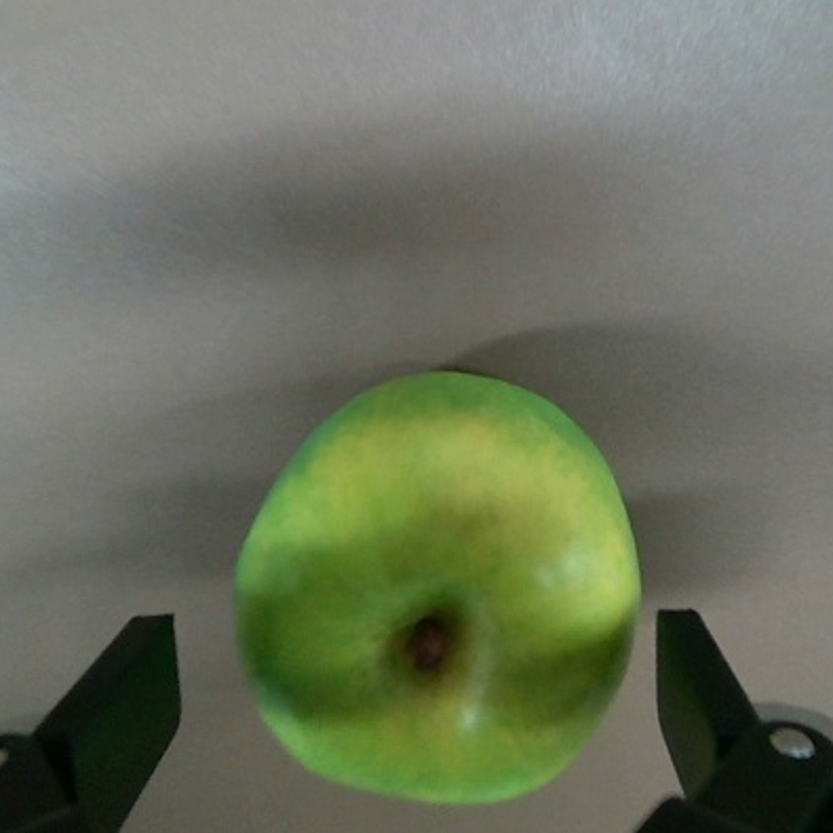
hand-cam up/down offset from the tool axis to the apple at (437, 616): Up 0.013 m
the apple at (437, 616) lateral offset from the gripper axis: Right 0.005 m
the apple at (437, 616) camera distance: 0.140 m
